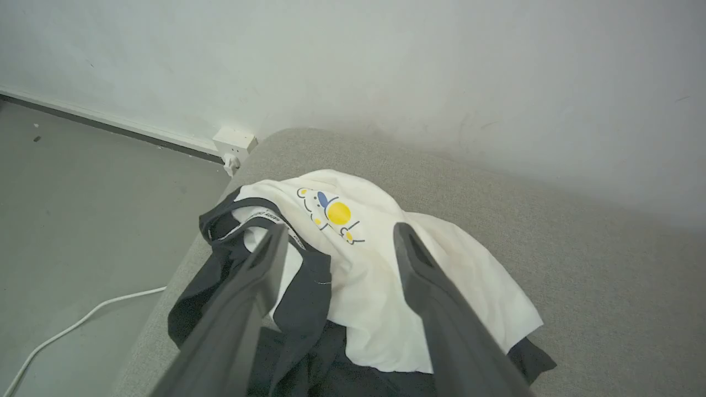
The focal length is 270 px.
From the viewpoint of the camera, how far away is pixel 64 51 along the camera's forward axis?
2.140 ft

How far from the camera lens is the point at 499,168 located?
0.50m

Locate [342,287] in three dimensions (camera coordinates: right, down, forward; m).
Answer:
(-0.007, 0.081, 0.234)

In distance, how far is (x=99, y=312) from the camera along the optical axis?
1.807 ft

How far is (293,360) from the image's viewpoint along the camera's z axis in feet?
0.66

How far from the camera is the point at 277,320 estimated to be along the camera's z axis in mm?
220

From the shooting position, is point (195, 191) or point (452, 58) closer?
point (452, 58)

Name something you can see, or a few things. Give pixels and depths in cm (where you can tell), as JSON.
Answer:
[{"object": "wall socket", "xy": [235, 143]}, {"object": "white cable", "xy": [77, 325]}, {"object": "garment", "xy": [363, 275], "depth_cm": 23.8}]

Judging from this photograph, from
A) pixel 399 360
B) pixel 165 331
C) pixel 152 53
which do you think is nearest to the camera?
pixel 399 360

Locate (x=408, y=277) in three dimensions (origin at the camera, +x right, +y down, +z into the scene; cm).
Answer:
(1.7, 2.5, 8.0)

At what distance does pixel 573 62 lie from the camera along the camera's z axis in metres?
0.32

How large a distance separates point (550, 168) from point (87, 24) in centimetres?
95.0

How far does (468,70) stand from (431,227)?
23.7cm

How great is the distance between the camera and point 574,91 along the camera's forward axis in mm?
344

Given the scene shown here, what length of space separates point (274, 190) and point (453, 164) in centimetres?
25.3

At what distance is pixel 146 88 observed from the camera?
674 mm

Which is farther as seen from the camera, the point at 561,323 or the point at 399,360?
the point at 561,323

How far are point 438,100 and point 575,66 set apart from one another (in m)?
0.17
